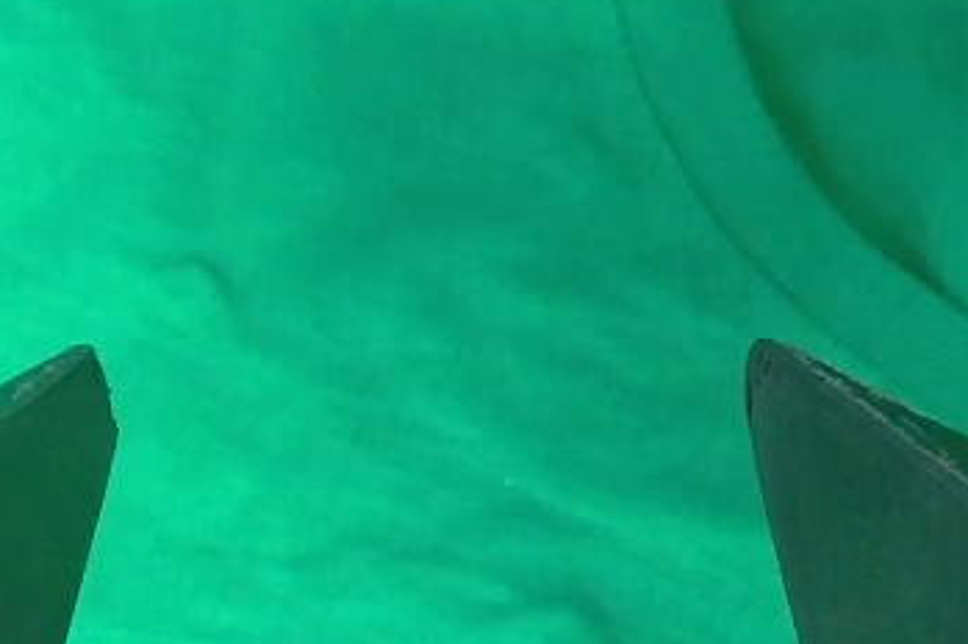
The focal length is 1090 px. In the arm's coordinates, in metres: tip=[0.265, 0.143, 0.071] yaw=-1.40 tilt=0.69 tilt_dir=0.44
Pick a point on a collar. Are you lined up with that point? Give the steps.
Collar: at (661, 92)
Where the gripper would land if lowered vertically: (505, 267)
Offset right in the image ~ 0.027 m
Offset up in the image ~ 0.033 m
Image right, in the arm's axes = (cos(yaw), sin(yaw)) = (cos(-1.40), sin(-1.40)) = (0.170, -0.985)
Image up, in the arm's axes = (-sin(yaw), cos(yaw)) = (0.985, 0.170)
Move = offset right * image right + offset up * image up = 0.027 * (0.170, -0.985) + 0.033 * (0.985, 0.170) = (0.037, -0.021) m
Target = tip + move = (0.265, 0.143) + (0.037, -0.021) = (0.302, 0.122) m
Distance to move = sqrt(0.037**2 + (-0.021)**2) = 0.043 m
Lined up (within 0.02 m)? 0.043 >= 0.02, so no
